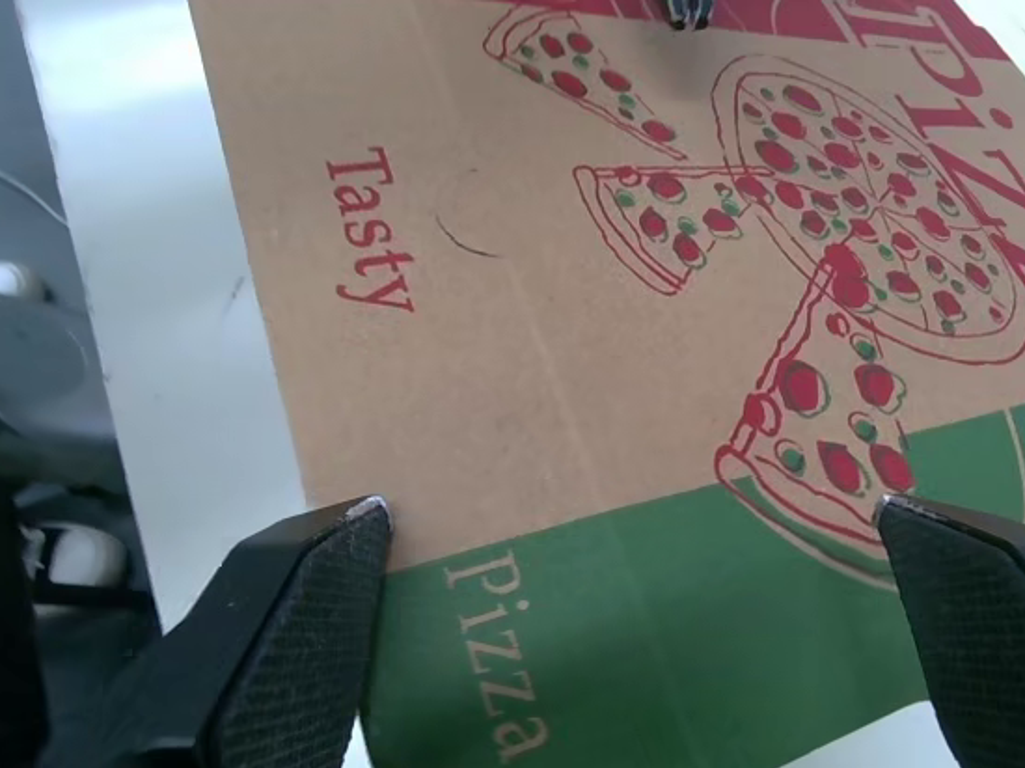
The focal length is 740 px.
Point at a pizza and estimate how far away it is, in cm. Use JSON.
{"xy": [929, 280], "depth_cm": 17.8}
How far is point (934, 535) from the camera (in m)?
0.088
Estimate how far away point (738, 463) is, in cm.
13.3
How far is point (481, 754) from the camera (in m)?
0.097
